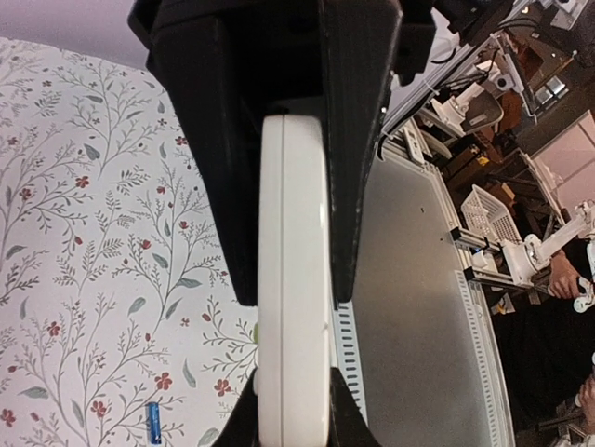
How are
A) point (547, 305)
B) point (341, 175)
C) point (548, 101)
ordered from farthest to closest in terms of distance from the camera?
point (548, 101), point (547, 305), point (341, 175)

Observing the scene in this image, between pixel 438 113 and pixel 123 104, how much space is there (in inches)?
45.25

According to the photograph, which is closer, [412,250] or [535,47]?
[412,250]

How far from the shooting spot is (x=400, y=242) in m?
0.592

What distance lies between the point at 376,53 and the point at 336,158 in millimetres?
27

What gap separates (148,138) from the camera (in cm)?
41.5

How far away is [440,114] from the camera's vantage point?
1.154 m

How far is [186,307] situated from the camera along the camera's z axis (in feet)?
1.072

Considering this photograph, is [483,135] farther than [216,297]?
Yes

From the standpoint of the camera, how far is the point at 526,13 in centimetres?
42.9

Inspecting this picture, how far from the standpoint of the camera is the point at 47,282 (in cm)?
25.4

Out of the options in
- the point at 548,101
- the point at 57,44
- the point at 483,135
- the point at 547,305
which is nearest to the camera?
the point at 57,44

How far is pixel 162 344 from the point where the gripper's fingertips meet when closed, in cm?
25.3

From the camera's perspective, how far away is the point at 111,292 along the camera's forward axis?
28.9cm

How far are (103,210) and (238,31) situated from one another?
0.331m

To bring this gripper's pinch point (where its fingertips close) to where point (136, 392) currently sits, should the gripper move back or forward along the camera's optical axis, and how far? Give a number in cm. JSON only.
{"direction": "forward", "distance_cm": 15.8}

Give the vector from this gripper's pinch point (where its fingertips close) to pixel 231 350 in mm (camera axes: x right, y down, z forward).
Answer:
(-70, 93, 235)

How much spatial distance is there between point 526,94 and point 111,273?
29.19 inches

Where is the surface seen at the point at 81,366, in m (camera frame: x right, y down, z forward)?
(-0.205, 0.142, 0.235)

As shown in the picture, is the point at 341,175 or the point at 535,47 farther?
the point at 535,47

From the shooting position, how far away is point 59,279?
0.263m

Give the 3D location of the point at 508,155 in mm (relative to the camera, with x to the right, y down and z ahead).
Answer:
(2342, -697, 2904)

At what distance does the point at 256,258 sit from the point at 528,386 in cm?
95.0

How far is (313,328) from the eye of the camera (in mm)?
63

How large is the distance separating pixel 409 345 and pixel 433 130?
1144 millimetres

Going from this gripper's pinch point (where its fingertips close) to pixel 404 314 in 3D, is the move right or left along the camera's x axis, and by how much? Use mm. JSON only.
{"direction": "right", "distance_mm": 184}

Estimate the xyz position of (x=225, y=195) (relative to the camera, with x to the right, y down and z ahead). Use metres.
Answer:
(-0.017, -0.006, 0.076)
